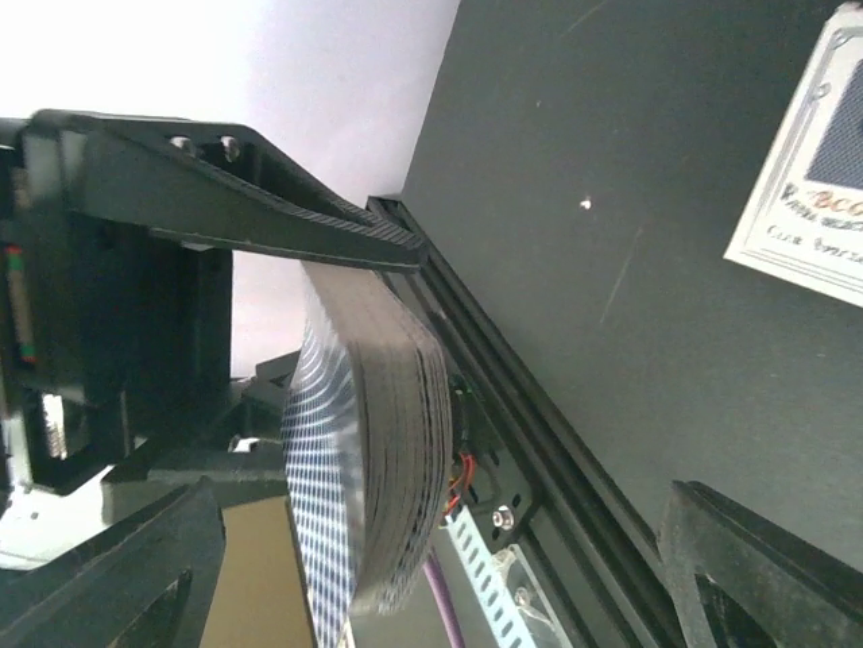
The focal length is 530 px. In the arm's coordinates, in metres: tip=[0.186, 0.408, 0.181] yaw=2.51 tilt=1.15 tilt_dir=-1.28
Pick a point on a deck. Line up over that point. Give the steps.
Deck: pixel (371, 473)
Going straight down, the gripper lands at: (441, 509)
Error right in the image ≈ -0.003 m
Error up in the image ≈ 0.006 m
Image right, in the arm's axes = (cos(yaw), sin(yaw)) = (cos(2.51), sin(2.51)) = (-0.807, 0.590)
Image up, in the arm's axes = (-sin(yaw), cos(yaw)) = (-0.590, -0.807)
Move = error right × image right + error up × image up = -0.003 × (-0.807, 0.590) + 0.006 × (-0.590, -0.807) = (-0.001, -0.007) m
Target = tip + move = (0.186, 0.408) + (-0.001, -0.007) = (0.185, 0.401) m
Length of the move = √((-0.001)² + (-0.007)²) = 0.007 m
Lined up already (within 0.02 m)? 0.007 < 0.02, so yes
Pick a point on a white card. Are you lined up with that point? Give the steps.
White card: pixel (823, 177)
Going straight down, the gripper lands at: (441, 509)
Error right in the image ≈ -0.002 m
Error up in the image ≈ 0.094 m
Image right, in the arm's axes = (cos(yaw), sin(yaw)) = (cos(2.51), sin(2.51)) = (-0.807, 0.590)
Image up, in the arm's axes = (-sin(yaw), cos(yaw)) = (-0.590, -0.807)
Move = error right × image right + error up × image up = -0.002 × (-0.807, 0.590) + 0.094 × (-0.590, -0.807) = (-0.054, -0.077) m
Target = tip + move = (0.186, 0.408) + (-0.054, -0.077) = (0.132, 0.331) m
Length of the move = √((-0.054)² + (-0.077)²) = 0.094 m
Lined up (within 0.02 m)? 0.094 ≥ 0.02, so no
